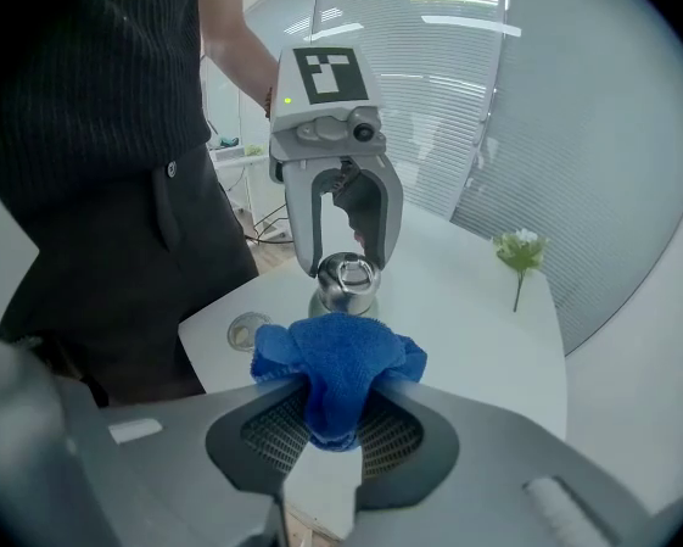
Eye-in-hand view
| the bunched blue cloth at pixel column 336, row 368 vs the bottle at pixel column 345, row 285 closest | The bunched blue cloth |
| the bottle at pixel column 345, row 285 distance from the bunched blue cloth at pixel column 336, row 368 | 0.071 m |
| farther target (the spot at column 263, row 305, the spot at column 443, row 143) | The spot at column 443, row 143 |
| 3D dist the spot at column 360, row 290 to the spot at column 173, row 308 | 0.259 m |
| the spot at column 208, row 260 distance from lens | 0.247 m |
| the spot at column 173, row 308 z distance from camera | 0.202 m |
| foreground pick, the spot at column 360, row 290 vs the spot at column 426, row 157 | The spot at column 360, row 290 |
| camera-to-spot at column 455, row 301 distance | 0.309 m |
